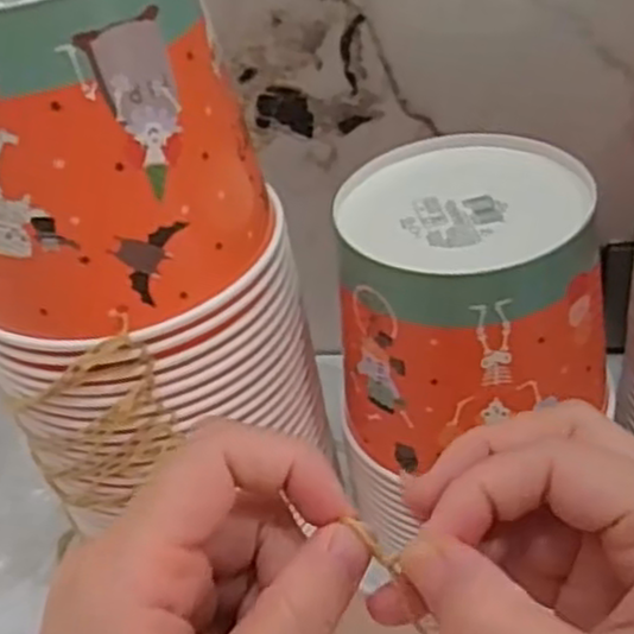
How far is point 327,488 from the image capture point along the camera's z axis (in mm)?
220

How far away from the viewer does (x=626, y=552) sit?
0.201 meters

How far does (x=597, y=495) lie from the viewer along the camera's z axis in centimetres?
20.6

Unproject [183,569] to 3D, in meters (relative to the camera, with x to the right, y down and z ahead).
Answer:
(-0.032, 0.063, 0.210)

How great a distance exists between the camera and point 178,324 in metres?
0.396

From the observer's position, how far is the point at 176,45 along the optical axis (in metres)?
0.365

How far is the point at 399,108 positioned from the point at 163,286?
0.240m

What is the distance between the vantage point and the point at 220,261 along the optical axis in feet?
1.313

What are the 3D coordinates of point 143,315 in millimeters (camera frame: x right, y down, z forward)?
(-74, 2, 387)

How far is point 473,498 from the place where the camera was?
0.711ft

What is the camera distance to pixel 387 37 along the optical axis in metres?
0.536

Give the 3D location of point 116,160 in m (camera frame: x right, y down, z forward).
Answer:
(-0.077, -0.059, 0.358)

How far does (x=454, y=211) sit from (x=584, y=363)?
103mm

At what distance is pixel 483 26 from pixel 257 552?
392 mm

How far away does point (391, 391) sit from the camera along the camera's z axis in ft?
1.439

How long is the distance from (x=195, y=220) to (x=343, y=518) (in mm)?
199
